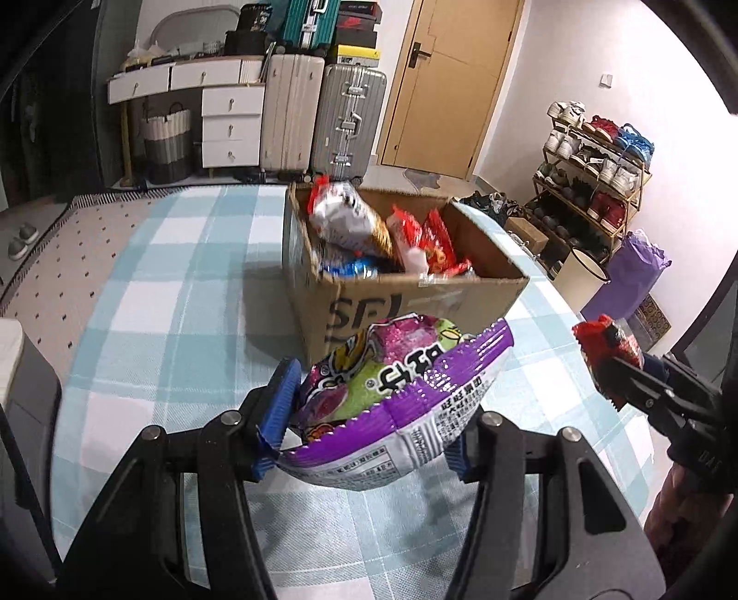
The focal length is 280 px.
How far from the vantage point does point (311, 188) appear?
0.923 feet

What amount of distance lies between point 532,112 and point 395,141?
1217 millimetres

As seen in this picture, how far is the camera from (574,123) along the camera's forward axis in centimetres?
110.5

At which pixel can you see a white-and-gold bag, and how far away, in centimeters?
[346,217], 24.4 centimeters

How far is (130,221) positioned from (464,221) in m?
1.51

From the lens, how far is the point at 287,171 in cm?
156.9

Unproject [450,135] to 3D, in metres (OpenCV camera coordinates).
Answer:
(0.773, -1.351, 2.136)

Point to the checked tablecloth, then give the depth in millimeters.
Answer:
(175, 296), 272 millimeters

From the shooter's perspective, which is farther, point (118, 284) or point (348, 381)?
point (118, 284)

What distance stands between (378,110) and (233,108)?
2.700 ft

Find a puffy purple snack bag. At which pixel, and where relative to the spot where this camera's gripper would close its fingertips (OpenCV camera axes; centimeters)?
(397, 397), offset (1.0, -0.4, -5.3)

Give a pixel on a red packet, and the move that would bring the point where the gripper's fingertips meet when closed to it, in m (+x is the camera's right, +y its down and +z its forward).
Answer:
[600,337], offset (0.137, -0.008, -0.011)

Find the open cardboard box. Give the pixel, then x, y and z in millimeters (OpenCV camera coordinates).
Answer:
(415, 296), at (39, 4, 205)

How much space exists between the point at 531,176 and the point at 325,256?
2254 millimetres

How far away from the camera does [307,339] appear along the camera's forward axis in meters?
0.23

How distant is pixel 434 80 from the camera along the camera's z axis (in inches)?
68.85

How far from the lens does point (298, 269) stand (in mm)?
239

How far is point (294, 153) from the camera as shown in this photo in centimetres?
149.6

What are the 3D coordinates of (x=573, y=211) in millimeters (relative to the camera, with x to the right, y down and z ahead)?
(1340, -504, 1388)

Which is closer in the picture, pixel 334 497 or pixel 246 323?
pixel 334 497

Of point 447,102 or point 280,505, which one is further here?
point 447,102

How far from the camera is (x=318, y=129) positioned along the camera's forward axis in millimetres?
1441
